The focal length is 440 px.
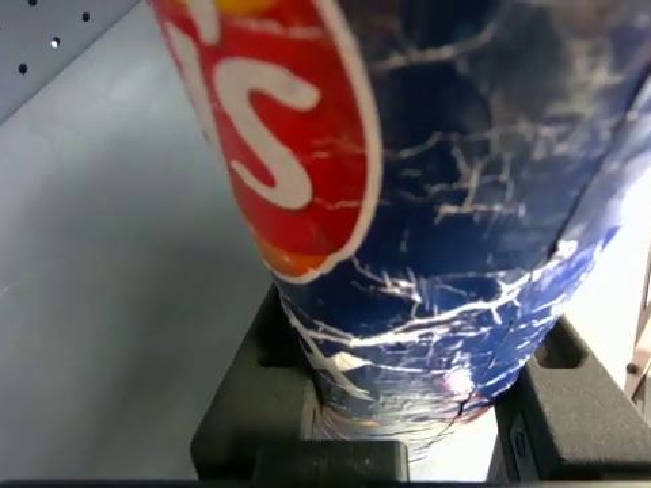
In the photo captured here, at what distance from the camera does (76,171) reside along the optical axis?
0.786ft

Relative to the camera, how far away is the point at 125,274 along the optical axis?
0.690 feet

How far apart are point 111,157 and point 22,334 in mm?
96

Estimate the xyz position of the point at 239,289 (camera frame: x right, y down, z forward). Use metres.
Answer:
(-0.038, 0.021, 0.206)

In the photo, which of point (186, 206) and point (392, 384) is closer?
point (392, 384)

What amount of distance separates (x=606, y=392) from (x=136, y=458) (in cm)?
16.5

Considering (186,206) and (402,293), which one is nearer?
(402,293)

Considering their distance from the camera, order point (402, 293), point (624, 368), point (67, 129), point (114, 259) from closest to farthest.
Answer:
point (402, 293) → point (114, 259) → point (67, 129) → point (624, 368)

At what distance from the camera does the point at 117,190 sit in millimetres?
233

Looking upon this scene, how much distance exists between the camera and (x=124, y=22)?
0.301 metres

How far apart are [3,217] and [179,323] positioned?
0.341 ft

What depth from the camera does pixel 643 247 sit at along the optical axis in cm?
41.8

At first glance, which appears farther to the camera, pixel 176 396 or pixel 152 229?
pixel 152 229

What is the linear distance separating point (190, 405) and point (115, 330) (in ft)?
0.156

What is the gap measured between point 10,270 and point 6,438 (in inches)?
2.87

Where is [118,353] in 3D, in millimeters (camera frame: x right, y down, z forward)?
(-85, 46, 192)

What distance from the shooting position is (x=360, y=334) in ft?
0.201

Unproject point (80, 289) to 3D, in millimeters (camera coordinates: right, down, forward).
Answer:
(-107, 20, 207)

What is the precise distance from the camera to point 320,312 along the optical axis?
6.1 cm

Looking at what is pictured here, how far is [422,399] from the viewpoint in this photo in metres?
0.075

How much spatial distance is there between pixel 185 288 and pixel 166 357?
3.1cm

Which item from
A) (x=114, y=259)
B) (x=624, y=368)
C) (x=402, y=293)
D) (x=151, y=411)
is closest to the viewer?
(x=402, y=293)

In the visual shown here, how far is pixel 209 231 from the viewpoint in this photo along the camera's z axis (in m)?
0.221
